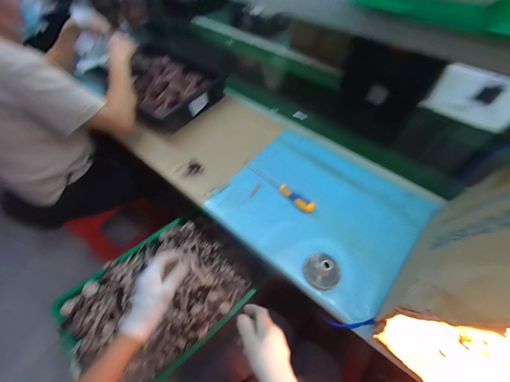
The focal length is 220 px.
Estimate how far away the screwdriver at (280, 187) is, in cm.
62.6
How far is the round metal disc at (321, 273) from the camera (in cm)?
49.2
